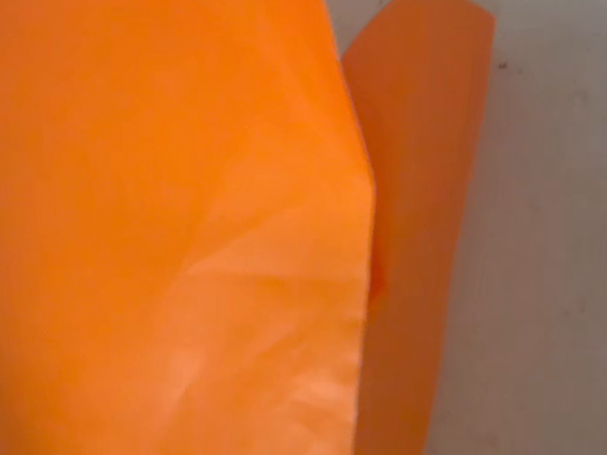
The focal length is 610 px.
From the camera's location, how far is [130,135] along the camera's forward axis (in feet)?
0.320

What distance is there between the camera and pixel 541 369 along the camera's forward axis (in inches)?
5.71

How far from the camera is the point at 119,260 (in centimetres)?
9.8

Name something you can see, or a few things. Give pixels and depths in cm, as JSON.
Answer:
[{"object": "paper", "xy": [107, 227], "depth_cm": 9.9}]

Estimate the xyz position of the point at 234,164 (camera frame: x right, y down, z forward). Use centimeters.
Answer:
(-1.0, -0.8, 8.8)

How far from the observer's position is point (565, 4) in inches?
6.23

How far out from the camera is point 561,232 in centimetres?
14.9

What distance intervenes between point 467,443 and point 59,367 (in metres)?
0.094

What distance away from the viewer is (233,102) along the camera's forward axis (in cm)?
8.9

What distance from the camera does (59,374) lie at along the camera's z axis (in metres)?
0.103

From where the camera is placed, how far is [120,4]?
0.330 feet

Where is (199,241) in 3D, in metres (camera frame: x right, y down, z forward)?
(-0.016, 0.002, 0.091)
